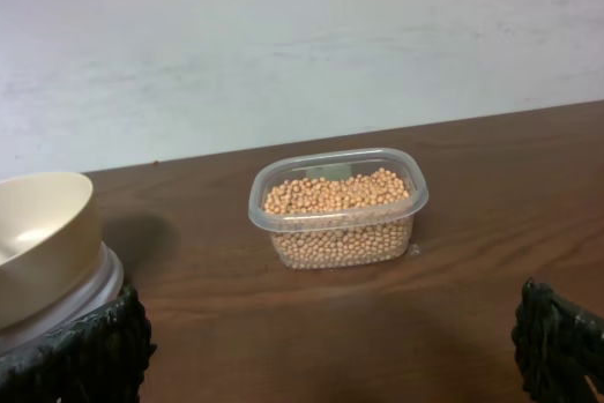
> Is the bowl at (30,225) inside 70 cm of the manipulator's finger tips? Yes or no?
Yes
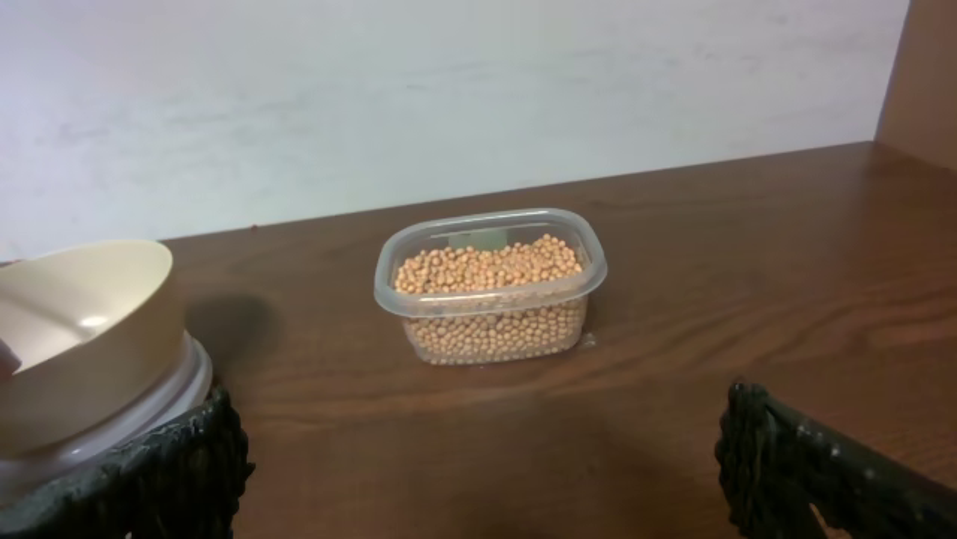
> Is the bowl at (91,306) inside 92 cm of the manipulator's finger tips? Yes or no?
Yes
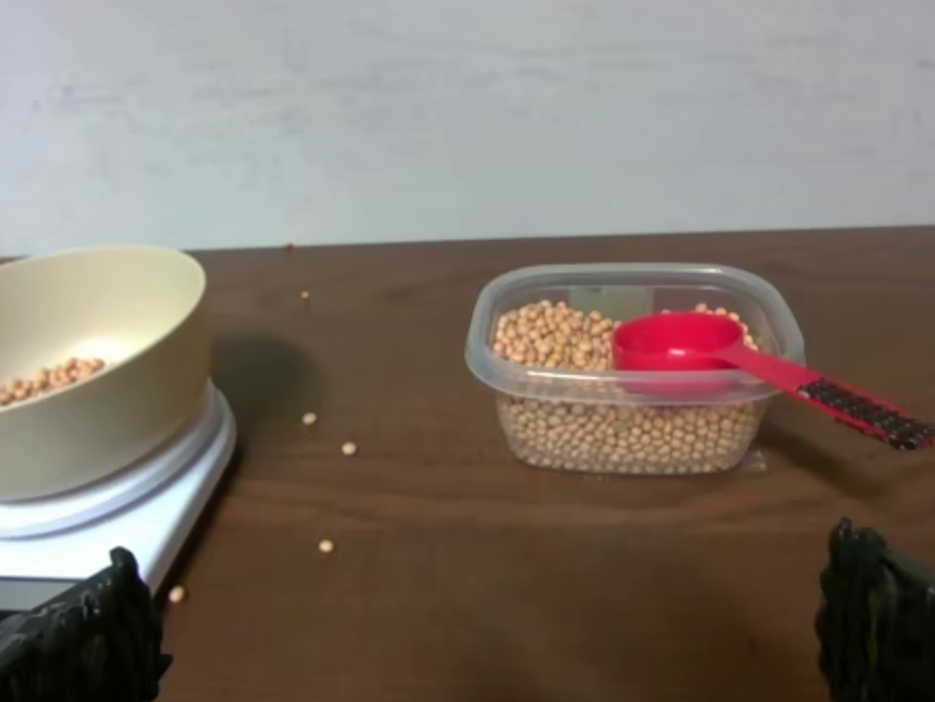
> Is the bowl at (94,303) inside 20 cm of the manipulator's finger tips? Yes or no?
No
